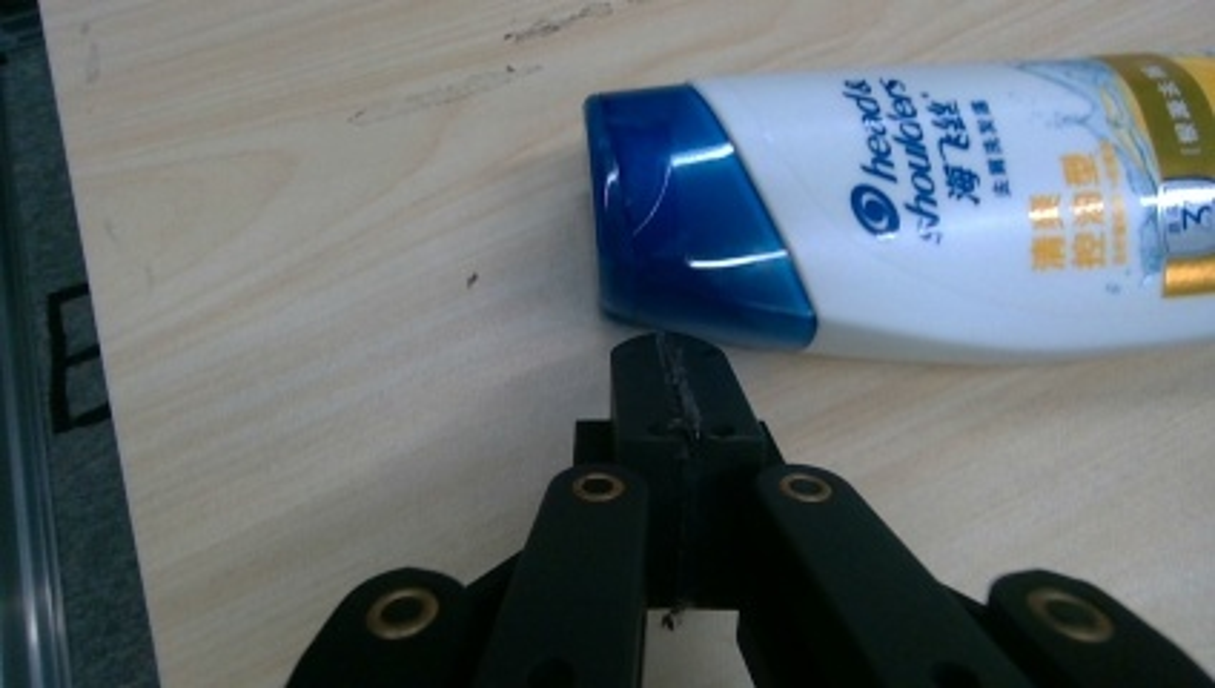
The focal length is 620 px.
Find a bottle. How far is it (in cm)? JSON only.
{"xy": [972, 216], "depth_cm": 10.7}
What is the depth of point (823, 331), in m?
0.113
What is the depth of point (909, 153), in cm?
10.8
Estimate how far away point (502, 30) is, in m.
0.161
